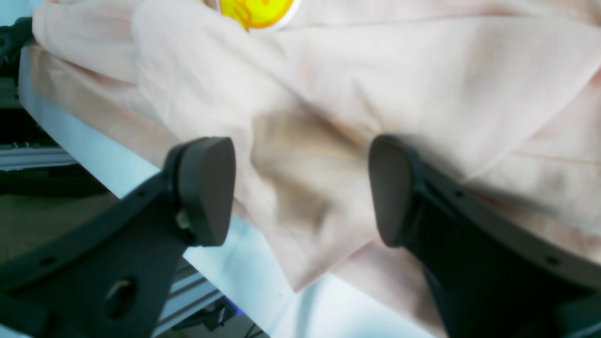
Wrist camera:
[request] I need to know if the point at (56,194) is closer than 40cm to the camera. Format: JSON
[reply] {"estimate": false}
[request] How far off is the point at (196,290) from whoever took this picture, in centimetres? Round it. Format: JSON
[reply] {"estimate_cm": 28}
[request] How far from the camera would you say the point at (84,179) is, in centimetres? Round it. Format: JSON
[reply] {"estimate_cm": 90}
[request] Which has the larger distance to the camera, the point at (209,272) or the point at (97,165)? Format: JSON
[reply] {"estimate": "point at (97,165)"}
